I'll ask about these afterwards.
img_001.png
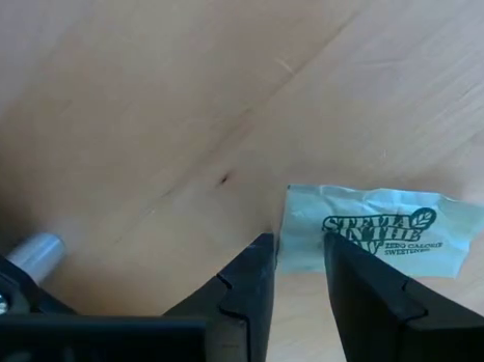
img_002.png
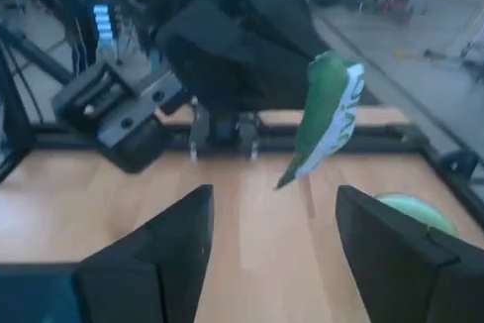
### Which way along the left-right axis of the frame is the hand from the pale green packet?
left

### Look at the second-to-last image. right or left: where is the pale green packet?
right

